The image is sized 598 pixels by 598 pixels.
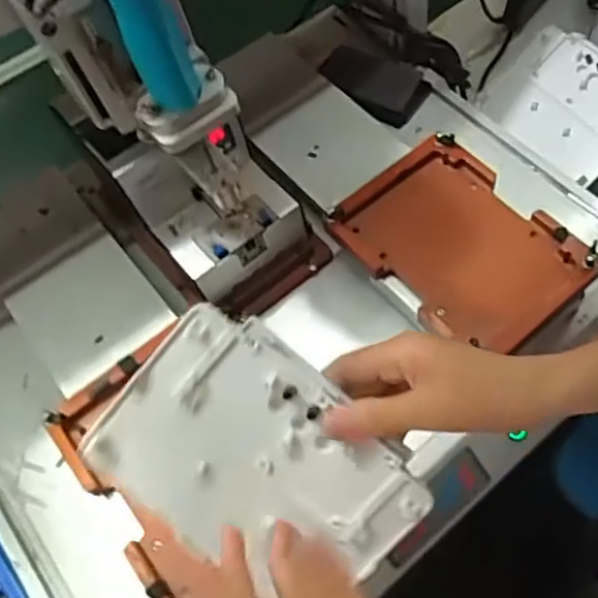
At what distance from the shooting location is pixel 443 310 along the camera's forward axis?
0.56 metres

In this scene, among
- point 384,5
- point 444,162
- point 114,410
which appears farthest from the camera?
point 384,5

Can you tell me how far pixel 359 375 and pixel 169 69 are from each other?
0.751 feet

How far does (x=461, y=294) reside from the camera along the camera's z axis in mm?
562

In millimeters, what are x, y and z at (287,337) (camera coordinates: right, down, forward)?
(-8, 38, 628)

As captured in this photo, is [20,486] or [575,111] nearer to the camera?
[20,486]

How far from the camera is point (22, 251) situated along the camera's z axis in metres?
0.70

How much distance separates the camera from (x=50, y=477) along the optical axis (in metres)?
0.60

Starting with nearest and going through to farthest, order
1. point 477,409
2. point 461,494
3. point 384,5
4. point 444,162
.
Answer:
1. point 477,409
2. point 461,494
3. point 444,162
4. point 384,5

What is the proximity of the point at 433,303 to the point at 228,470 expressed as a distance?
0.25m

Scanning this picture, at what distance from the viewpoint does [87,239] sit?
687 millimetres

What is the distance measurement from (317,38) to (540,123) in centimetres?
29.4

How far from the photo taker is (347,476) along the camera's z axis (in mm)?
388

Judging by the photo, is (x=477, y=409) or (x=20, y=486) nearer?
(x=477, y=409)

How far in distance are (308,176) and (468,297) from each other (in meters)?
0.23

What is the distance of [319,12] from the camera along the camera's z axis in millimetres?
796

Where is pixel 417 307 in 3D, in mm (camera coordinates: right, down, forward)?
(111, 8, 569)

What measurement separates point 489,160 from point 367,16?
0.24 meters

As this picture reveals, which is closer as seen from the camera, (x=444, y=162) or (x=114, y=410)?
(x=114, y=410)

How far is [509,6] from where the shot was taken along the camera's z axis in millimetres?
959

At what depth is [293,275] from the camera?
0.64 metres

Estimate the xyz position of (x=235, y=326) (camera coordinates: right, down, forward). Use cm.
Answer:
(-3.5, 1.7, 38.1)

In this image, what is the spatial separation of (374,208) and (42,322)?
339 millimetres
